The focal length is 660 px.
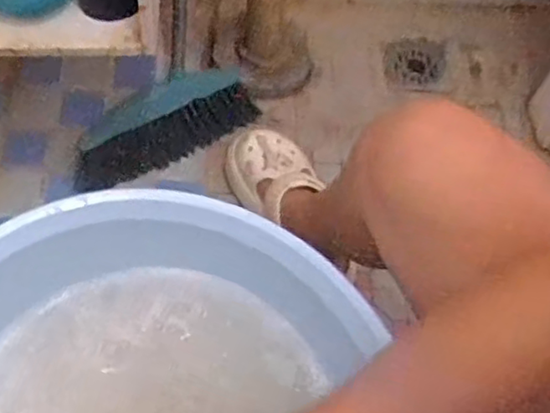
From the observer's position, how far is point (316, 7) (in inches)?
46.11

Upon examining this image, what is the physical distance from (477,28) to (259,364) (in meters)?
0.910

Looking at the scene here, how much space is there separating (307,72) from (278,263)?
56.9 centimetres

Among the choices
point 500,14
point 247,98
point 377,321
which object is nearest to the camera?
point 377,321

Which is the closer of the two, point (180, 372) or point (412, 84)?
point (180, 372)

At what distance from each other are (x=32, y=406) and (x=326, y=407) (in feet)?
0.837

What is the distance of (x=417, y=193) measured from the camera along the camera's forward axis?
1.545 ft

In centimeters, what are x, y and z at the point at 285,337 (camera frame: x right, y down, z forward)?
(0.6, 10.8, 58.0)

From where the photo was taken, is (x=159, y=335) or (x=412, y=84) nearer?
(x=159, y=335)

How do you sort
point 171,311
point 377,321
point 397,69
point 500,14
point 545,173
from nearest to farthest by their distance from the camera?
point 545,173
point 377,321
point 171,311
point 397,69
point 500,14

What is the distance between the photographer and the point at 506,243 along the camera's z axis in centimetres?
45.1

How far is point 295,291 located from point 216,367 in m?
0.092

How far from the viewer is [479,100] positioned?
1.127 metres

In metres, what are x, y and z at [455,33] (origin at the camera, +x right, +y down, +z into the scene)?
(0.326, -0.318, 1.253)

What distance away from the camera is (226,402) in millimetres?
558

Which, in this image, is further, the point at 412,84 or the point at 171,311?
the point at 412,84

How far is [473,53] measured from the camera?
44.43 inches

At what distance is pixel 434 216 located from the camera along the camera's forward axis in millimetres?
467

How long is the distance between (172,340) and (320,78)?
60.6 cm

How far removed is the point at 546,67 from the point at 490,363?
823mm

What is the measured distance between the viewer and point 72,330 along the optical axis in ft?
1.849

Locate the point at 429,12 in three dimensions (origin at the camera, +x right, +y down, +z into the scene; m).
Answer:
(0.270, -0.346, 1.208)

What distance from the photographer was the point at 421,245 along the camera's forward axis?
47.9 centimetres
